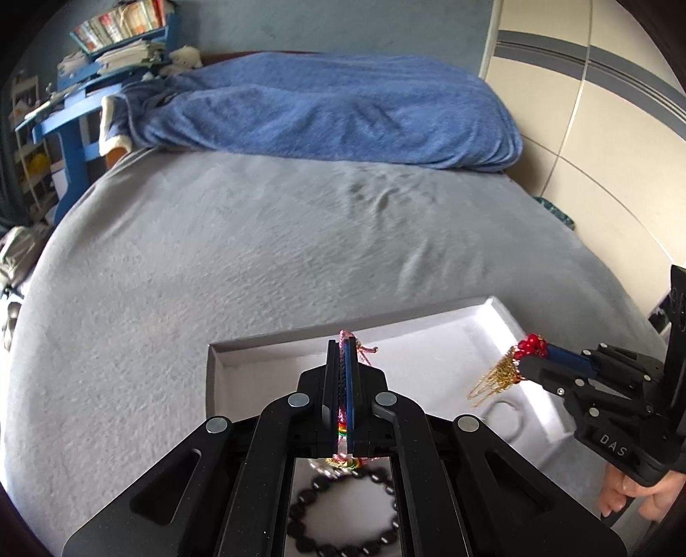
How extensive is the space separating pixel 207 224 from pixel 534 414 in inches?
19.16

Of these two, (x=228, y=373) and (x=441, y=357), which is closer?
(x=228, y=373)

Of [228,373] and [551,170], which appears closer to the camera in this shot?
[228,373]

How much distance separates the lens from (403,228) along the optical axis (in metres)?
0.41

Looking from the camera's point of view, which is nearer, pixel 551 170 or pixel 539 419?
pixel 539 419

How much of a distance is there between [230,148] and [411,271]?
591mm

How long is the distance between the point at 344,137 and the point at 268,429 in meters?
0.74

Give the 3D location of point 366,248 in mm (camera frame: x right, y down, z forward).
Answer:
(32, -48, 358)

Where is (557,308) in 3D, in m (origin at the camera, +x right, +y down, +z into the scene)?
(0.350, 0.041, 0.327)

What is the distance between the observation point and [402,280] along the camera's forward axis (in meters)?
0.33

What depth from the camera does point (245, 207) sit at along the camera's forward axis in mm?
395

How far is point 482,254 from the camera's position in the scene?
0.40 m

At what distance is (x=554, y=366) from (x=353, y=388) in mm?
139

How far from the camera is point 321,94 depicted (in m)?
0.62

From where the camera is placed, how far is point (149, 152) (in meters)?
0.50

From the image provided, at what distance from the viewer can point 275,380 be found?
0.21 m

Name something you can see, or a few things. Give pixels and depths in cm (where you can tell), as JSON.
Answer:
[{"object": "shallow white tray", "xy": [497, 326], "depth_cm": 25.9}, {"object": "cream wardrobe", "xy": [600, 129]}, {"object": "pink cord bracelet", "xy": [360, 349]}, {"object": "rumpled blue blanket", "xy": [321, 112], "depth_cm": 61.1}]

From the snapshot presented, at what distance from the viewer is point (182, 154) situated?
566 mm
